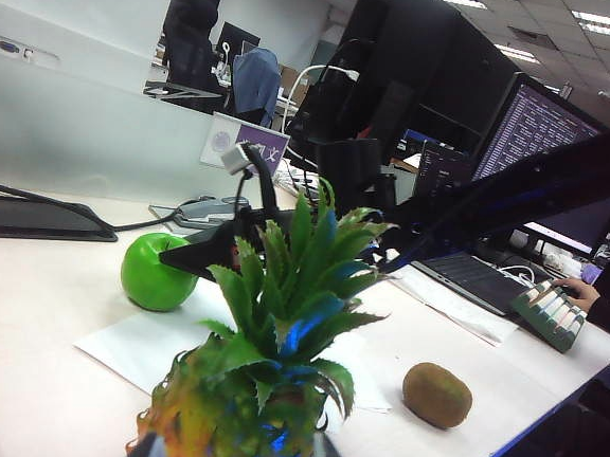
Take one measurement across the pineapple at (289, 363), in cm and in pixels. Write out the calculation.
Real size ~ 8.5 cm
Edge pixels: (204, 323), (353, 394)
Size in pixels = sqrt((353 - 204)**2 + (394 - 323)**2) = 165 px
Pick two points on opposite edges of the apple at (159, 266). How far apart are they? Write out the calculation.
Real size ~ 8.0 cm
Edge pixels: (159, 233), (159, 310)
Size in pixels = 310 - 233 = 77 px
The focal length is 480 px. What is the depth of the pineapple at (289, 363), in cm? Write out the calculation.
Distance from the camera = focal length * real size / size in pixels = 480 * 8.5 / 165 = 24.7 cm
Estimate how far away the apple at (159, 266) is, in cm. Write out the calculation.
Distance from the camera = focal length * real size / size in pixels = 480 * 8.0 / 77 = 49.9 cm
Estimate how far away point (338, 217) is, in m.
0.453
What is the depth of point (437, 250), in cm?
41.8
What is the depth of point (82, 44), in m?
0.740
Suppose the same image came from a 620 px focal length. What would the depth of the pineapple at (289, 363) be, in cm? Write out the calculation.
Distance from the camera = focal length * real size / size in pixels = 620 * 8.5 / 165 = 31.9 cm
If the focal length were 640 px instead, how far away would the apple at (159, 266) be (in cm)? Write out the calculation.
Distance from the camera = focal length * real size / size in pixels = 640 * 8.0 / 77 = 66.5 cm
